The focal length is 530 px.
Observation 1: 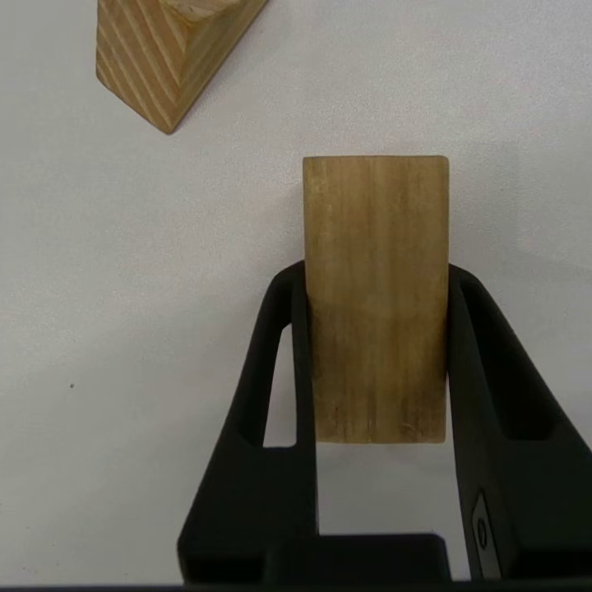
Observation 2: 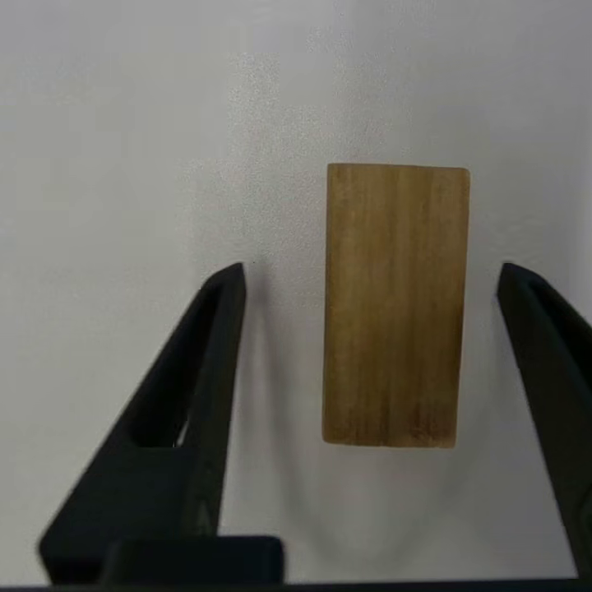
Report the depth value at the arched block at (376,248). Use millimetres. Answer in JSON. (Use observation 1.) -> {"value_mm": 105}
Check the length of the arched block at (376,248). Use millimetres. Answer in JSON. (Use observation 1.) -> {"value_mm": 59}
